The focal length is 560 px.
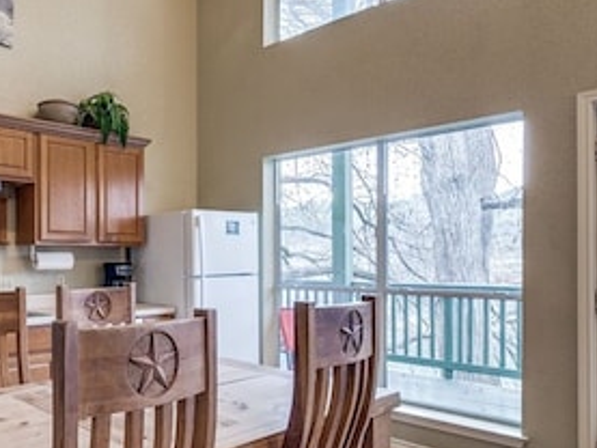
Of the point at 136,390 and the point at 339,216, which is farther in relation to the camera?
the point at 339,216

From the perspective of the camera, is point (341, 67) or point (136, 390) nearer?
point (136, 390)

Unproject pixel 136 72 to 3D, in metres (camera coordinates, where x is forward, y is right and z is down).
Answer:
(4.52, -1.37, -1.25)

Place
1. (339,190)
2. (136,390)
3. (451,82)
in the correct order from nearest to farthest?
(136,390) → (451,82) → (339,190)

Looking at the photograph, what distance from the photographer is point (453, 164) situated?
3930 millimetres

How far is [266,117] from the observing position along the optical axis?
4.51m

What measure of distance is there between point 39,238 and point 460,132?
2752 mm

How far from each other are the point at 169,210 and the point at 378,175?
5.69 ft

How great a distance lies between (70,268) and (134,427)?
316 centimetres

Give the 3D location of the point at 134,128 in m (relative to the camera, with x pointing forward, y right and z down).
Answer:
(4.44, -1.37, -0.79)

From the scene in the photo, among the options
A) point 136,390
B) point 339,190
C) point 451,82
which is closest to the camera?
point 136,390

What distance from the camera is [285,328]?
167 inches

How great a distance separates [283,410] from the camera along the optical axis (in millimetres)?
1744

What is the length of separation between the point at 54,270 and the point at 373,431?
108 inches

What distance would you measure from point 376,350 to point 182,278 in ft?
7.78

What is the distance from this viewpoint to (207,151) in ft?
16.0

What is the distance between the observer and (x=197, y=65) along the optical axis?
503cm

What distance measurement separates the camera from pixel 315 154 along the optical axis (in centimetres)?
435

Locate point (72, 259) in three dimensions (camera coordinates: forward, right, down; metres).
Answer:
(3.80, -1.67, 0.26)

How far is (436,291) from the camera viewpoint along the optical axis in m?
3.96

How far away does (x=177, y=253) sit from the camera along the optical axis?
3.91 meters

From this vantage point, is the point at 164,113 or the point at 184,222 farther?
the point at 164,113

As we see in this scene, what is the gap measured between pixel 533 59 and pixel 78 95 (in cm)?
294
